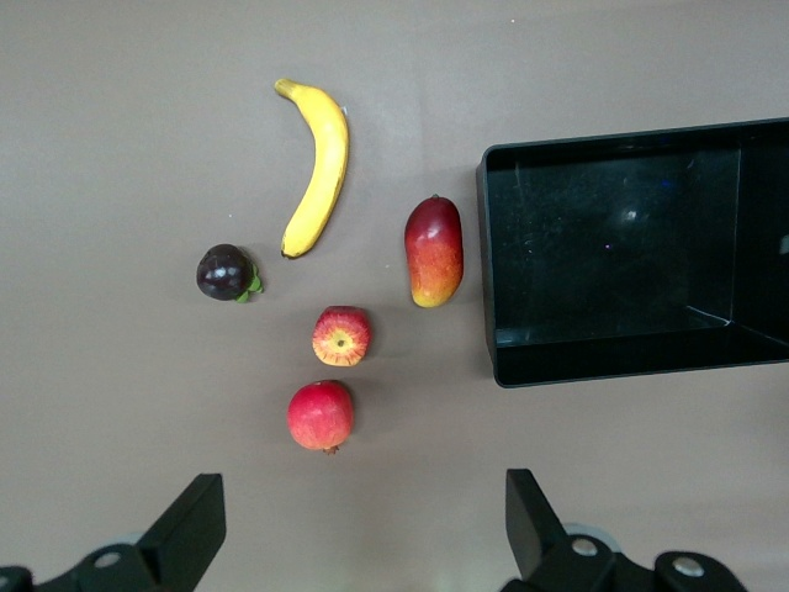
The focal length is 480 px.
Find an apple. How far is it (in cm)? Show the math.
Location: (342, 337)
Edges: (342, 306), (342, 366)
Size in pixels = 366 − 306 = 60 px
Actual size ≈ 6.6 cm
Depth = focal length × actual size ÷ size in pixels = 480 × 6.6 ÷ 60 = 52.8 cm
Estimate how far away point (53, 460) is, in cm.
61.6
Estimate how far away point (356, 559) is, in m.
0.650
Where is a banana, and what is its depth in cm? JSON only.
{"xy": [317, 164], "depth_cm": 50.1}
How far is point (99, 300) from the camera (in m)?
0.570
